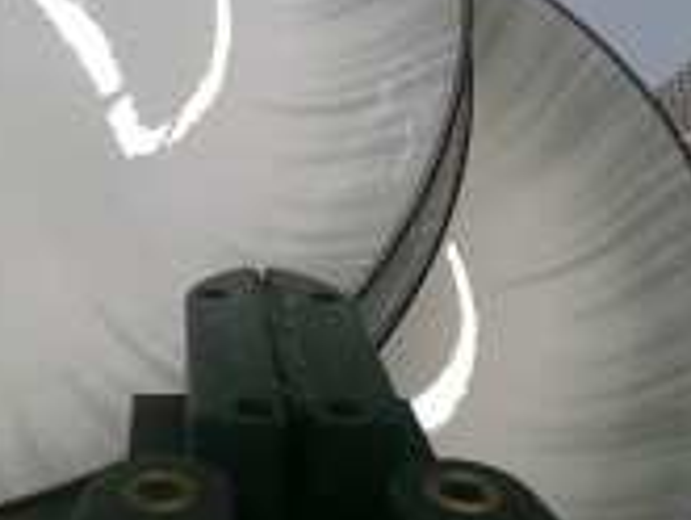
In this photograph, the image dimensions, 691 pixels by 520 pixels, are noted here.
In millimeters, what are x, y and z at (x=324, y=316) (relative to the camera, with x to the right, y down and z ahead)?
(-3, 6, 99)

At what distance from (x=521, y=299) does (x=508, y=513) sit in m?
0.082

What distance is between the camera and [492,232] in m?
0.158

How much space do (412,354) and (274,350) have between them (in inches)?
2.13

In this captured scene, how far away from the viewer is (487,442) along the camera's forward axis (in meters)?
0.134

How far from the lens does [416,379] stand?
14.1 cm

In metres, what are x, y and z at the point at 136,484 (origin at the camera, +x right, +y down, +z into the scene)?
(-0.017, 0.018, 0.071)

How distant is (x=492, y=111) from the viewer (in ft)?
0.549

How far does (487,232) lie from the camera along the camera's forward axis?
0.519 ft

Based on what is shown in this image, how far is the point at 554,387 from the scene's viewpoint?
0.136 metres

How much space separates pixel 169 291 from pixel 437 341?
0.154 feet

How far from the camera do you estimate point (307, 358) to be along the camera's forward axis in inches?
3.49

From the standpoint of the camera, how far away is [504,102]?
6.56 inches

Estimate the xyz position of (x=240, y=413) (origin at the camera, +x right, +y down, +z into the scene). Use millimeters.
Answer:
(-9, 14, 80)

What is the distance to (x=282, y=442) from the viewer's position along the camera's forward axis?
0.079 metres
